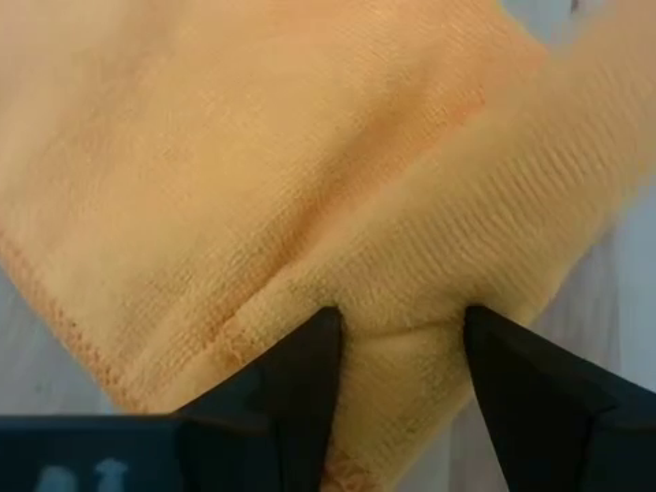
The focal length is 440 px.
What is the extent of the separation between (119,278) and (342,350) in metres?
0.058

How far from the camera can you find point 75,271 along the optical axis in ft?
0.372

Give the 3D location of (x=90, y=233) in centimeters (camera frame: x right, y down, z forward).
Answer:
(-6.0, -0.3, 11.6)

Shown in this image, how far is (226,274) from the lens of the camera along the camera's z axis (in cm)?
11.1

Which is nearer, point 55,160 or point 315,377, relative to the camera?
point 315,377

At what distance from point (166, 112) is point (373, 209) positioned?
6.5cm

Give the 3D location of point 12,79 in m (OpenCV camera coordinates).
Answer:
(-0.087, -0.046, 0.128)

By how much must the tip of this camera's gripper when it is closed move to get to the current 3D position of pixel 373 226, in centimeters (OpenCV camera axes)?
(-0.6, -2.5, 0.1)

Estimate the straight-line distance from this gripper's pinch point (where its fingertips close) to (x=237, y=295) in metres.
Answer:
0.041

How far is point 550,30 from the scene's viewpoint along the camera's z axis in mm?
141

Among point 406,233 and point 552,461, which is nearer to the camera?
point 552,461

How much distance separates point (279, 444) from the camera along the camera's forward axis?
5.8 cm

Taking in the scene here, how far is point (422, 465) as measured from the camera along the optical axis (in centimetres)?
10.4

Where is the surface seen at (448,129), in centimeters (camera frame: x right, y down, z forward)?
(3.5, -3.3, 12.5)

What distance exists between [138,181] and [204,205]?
19 mm

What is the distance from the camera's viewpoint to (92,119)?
0.410 feet

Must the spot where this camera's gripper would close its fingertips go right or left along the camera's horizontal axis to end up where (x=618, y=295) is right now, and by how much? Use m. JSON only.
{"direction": "right", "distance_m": 0.064}

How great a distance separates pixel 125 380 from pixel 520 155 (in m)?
0.108

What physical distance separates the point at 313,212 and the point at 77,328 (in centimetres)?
6.4

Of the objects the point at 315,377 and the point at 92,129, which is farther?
the point at 92,129

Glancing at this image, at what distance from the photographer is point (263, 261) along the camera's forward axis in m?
0.113

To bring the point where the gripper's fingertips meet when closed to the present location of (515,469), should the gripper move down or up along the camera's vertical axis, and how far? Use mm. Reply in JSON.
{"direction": "down", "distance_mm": 20}

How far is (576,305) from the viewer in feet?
0.382

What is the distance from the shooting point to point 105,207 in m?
0.118

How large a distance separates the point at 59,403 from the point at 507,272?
0.365 ft
